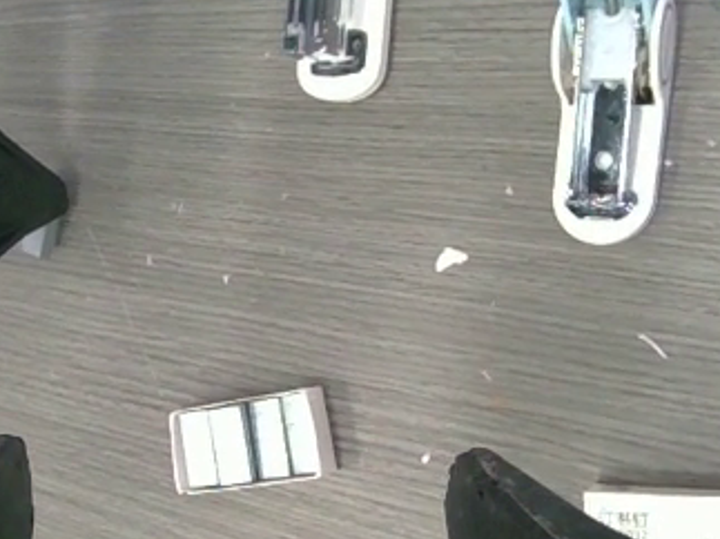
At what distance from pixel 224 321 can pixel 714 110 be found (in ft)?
0.55

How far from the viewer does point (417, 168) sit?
31.1 cm

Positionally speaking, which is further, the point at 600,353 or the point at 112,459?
the point at 112,459

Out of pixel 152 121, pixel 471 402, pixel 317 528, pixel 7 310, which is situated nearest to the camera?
pixel 471 402

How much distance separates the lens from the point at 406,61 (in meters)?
0.31

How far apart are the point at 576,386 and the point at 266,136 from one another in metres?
0.13

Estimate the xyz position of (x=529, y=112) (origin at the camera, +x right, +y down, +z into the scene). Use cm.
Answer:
(4.9, -4.6, 29.6)

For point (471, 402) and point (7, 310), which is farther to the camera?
point (7, 310)

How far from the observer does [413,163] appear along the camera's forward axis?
31.1cm

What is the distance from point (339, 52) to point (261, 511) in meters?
0.16

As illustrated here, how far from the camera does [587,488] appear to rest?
0.28m

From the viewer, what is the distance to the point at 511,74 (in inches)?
11.78

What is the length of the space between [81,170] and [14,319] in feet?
0.23

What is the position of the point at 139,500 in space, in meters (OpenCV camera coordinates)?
(-0.084, 0.087, 0.353)

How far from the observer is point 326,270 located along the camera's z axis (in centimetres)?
32.3

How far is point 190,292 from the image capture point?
1.134 feet

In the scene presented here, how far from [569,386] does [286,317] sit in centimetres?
9.7

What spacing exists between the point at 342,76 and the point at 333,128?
17mm

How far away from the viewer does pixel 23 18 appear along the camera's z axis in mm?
385

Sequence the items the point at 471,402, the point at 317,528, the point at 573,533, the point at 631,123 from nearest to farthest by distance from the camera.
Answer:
the point at 573,533 < the point at 631,123 < the point at 471,402 < the point at 317,528

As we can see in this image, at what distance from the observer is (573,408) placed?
286 millimetres

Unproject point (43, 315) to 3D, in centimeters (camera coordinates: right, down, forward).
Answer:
(-12.7, 1.8, 37.6)

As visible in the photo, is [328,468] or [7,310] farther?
[7,310]
